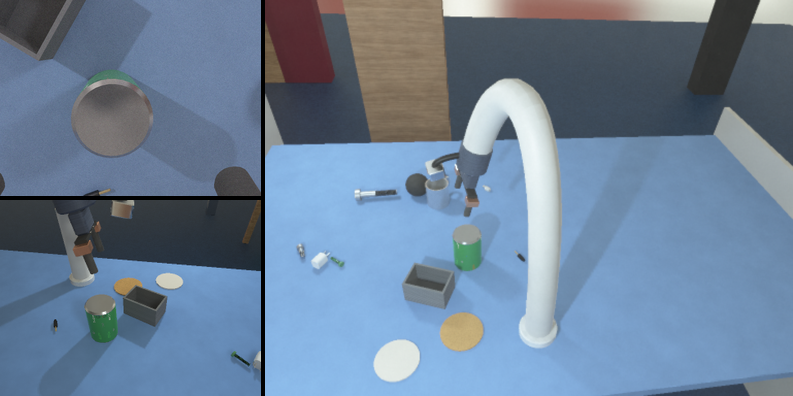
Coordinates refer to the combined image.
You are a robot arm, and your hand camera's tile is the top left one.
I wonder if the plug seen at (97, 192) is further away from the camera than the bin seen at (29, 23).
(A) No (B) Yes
(B) Yes
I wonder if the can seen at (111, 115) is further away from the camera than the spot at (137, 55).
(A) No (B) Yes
(A) No
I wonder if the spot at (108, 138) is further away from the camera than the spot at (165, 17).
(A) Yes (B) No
(B) No
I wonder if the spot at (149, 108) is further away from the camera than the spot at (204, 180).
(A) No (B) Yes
(A) No
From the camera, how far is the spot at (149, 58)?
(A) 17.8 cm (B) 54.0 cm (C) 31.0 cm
(C) 31.0 cm
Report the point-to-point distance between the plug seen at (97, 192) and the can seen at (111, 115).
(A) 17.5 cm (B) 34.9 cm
(A) 17.5 cm
